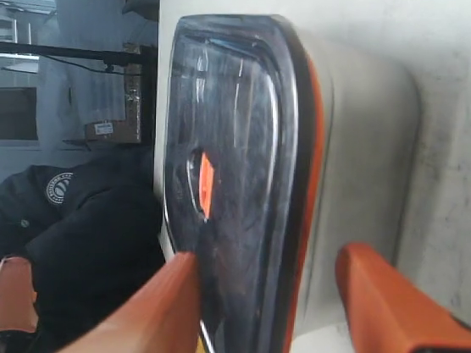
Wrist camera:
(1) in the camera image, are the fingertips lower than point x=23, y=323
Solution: No.
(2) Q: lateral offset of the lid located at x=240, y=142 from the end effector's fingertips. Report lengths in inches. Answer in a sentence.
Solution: To line the gripper up with the lid located at x=240, y=142, it needs to move 0.5 inches left.
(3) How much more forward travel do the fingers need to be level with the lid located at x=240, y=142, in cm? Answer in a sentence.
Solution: Depth-wise, along the approach, the lid located at x=240, y=142 lies in front of the fingers by 4.2 centimetres.
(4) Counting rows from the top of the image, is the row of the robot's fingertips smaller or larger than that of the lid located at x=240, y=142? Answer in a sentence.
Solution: The row number is larger for the robot's fingertips.
